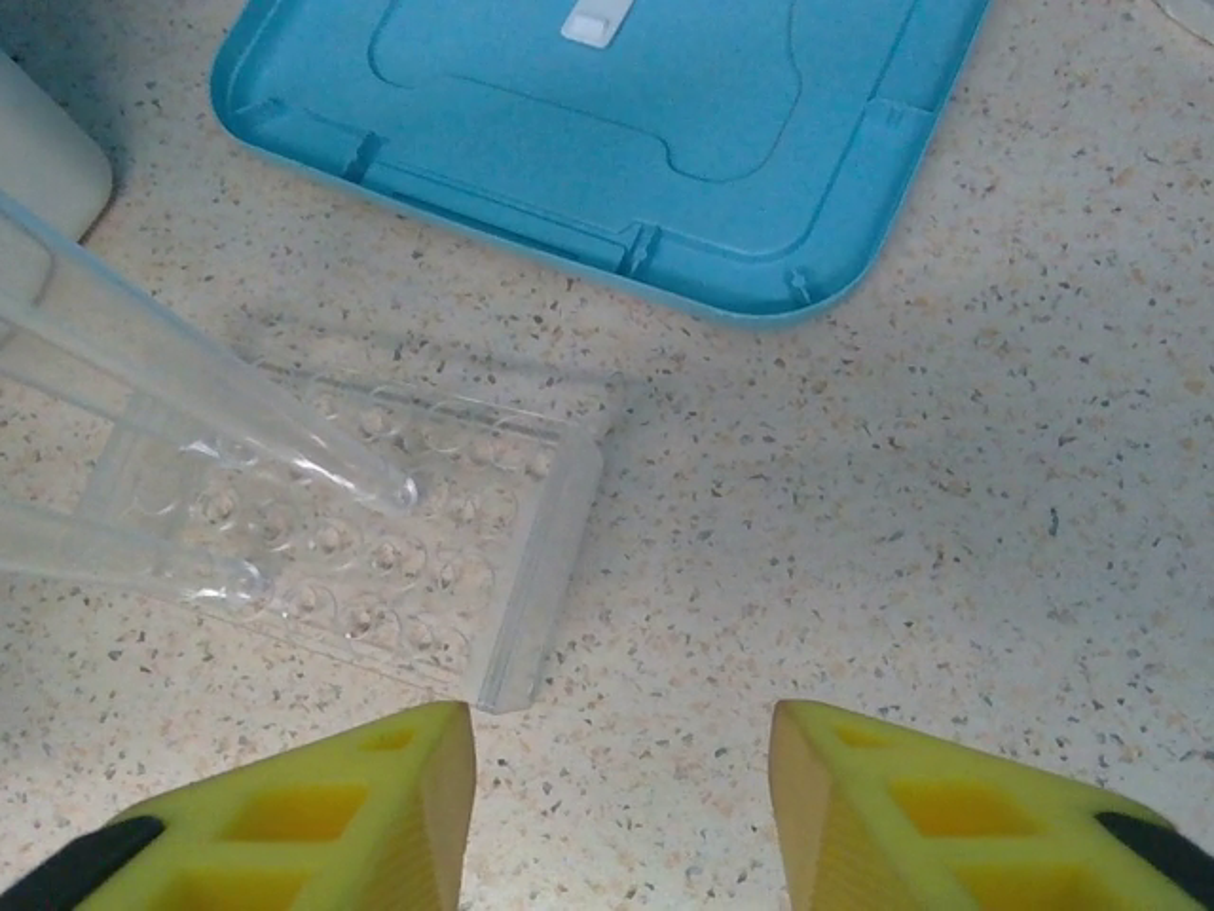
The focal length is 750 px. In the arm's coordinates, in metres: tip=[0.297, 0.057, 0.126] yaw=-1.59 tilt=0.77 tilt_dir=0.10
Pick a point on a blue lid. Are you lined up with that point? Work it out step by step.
Blue lid: at (714, 162)
Going straight down, the gripper lands at: (672, 717)
Offset right in the picture ~ 0.021 m
Offset up in the picture ~ 0.171 m
Picture right, in the arm's axes = (cos(yaw), sin(yaw)) = (cos(-1.59), sin(-1.59)) = (-0.019, -1.000)
Picture up, in the arm's axes = (-sin(yaw), cos(yaw)) = (1.000, -0.019)
Move = offset right * picture right + offset up * picture up = 0.021 * (-0.019, -1.000) + 0.171 * (1.000, -0.019) = (0.171, -0.024) m
Target = tip + move = (0.297, 0.057) + (0.171, -0.024) = (0.468, 0.033) m
Length of the move = sqrt(0.171**2 + (-0.024)**2) = 0.173 m
Lined up (within 0.02 m)? 0.173 >= 0.02, so no
